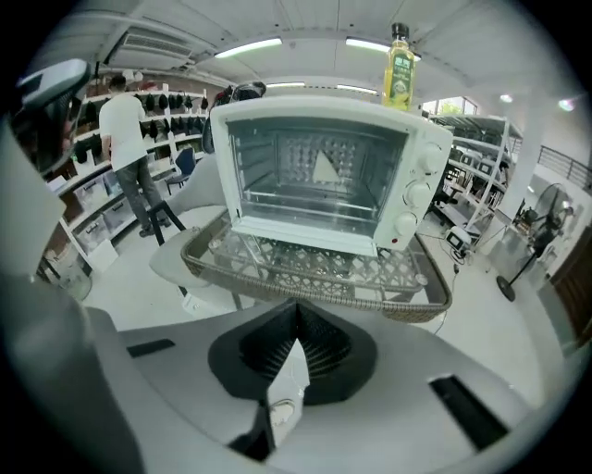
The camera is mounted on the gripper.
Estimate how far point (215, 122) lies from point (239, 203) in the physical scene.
I'd say 7.0 in.
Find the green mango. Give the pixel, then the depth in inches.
I can't find the green mango in this picture.
